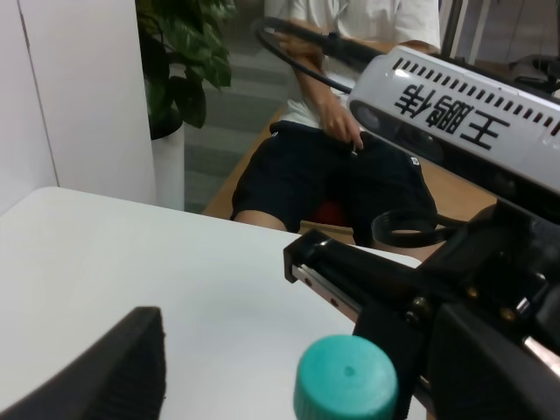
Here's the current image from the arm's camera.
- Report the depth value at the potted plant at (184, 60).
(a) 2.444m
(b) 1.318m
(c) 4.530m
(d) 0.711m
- b
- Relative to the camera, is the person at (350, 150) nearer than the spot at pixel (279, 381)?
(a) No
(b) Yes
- a
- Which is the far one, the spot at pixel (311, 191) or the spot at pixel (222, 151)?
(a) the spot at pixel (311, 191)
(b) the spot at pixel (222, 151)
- b
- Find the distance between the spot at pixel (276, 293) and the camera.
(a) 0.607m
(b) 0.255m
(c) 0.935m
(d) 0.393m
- a
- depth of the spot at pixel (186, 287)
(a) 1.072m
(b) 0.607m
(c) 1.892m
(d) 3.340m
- b
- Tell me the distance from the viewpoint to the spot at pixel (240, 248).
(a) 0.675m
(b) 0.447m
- a
